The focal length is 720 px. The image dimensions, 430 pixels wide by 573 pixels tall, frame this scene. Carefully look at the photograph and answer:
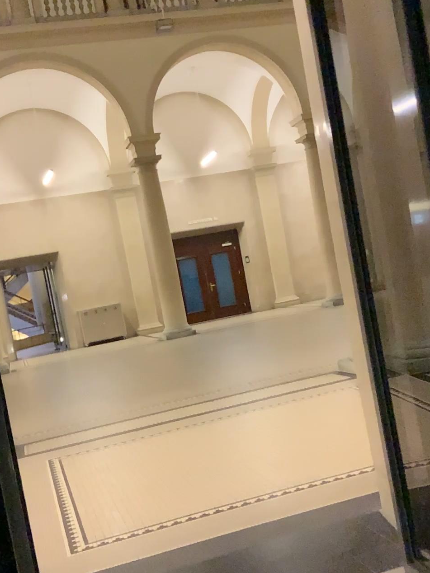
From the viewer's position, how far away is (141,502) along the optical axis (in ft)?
14.0

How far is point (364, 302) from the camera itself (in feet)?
9.04

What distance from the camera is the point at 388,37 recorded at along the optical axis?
2.41 m

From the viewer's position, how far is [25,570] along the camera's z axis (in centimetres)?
211

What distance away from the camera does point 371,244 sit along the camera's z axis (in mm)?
2759

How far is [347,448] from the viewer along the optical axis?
180 inches

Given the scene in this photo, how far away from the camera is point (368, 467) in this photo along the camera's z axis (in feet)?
13.5

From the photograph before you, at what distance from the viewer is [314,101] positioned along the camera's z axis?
272 cm

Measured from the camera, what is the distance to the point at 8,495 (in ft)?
7.34
